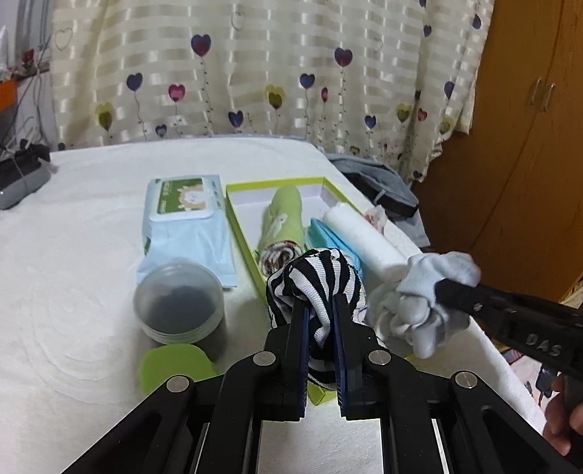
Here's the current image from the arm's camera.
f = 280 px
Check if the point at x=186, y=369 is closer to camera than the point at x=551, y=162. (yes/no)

yes

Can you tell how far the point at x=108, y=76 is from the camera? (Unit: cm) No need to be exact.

Somewhere near 49 cm.

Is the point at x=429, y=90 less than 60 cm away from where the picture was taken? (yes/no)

no

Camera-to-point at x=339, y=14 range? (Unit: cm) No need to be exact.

The depth is 62 cm.

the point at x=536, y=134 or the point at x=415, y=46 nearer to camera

The closer one is the point at x=536, y=134.

